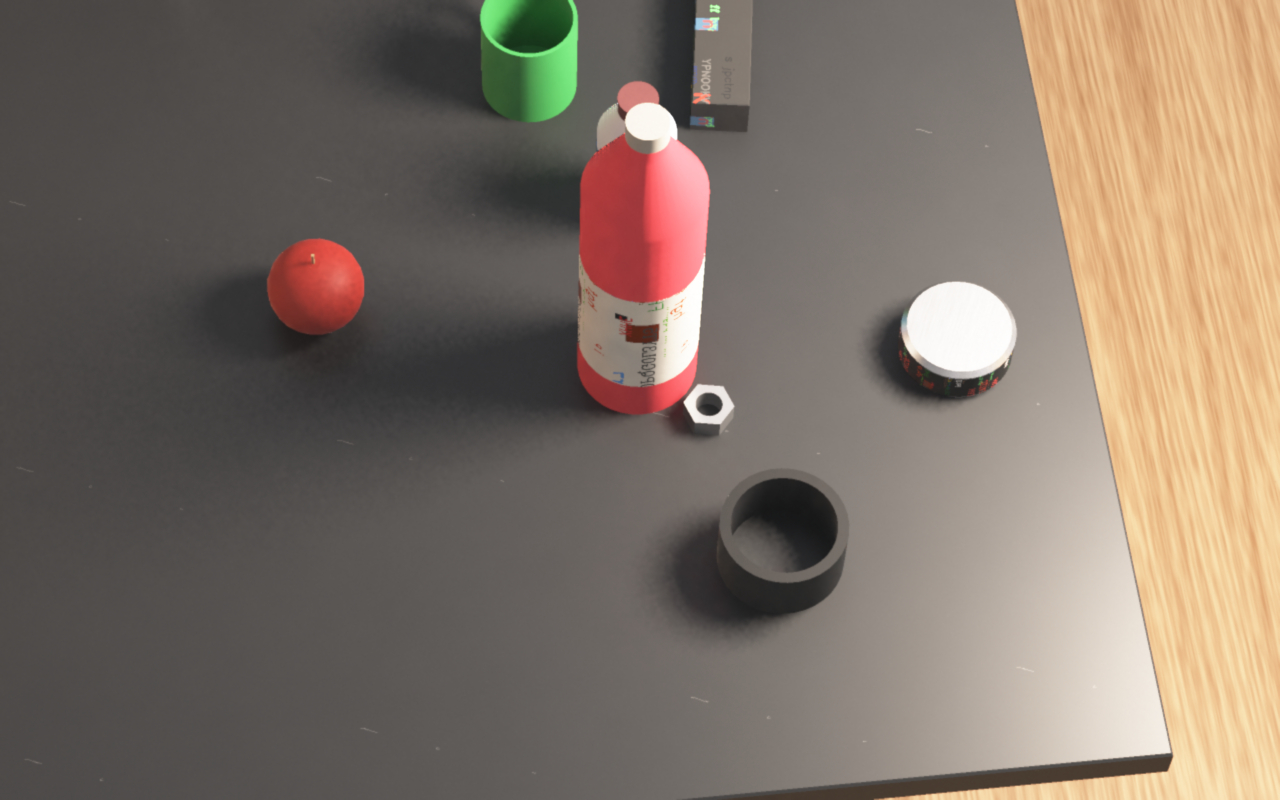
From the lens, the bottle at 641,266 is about 7.8 ft away.
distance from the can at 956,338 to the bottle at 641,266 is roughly 1.0 ft
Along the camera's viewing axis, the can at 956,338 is 8.3 ft out.
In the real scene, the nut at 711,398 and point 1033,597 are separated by 0.9 ft, point to point.
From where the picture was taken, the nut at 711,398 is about 8.3 ft away.
